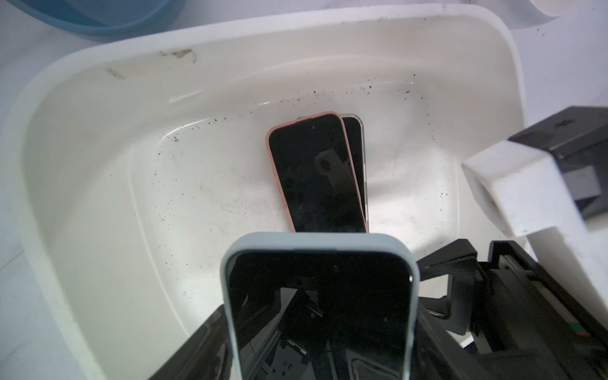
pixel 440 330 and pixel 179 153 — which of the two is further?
pixel 179 153

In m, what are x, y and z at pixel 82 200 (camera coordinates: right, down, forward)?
(-0.141, 0.006, 0.130)

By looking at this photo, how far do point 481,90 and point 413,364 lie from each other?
0.781 ft

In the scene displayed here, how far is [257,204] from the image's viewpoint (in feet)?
0.68

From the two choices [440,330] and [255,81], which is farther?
[255,81]

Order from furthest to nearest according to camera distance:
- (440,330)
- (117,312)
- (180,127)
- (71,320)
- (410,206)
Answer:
(410,206)
(180,127)
(117,312)
(71,320)
(440,330)

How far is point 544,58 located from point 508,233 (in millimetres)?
372

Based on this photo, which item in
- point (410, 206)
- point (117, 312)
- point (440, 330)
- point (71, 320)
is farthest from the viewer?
point (410, 206)

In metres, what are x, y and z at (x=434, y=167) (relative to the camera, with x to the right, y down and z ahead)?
(0.150, -0.027, 0.263)

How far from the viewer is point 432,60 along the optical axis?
0.21m

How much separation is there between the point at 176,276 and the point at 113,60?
16.4cm

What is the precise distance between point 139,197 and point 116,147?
4.2cm

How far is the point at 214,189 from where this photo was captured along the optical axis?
0.643ft

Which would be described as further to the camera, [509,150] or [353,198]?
[353,198]

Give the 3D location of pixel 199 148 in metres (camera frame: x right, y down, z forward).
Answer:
(-0.100, -0.035, 0.188)

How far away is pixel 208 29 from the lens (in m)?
0.11

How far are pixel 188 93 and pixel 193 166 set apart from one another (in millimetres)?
60

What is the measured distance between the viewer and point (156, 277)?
184 millimetres

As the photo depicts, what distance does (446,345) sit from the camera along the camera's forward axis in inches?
2.58

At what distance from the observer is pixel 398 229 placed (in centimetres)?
26.0

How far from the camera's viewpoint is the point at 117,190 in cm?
15.9

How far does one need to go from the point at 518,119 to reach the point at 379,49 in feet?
0.47

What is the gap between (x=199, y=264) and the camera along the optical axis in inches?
7.93
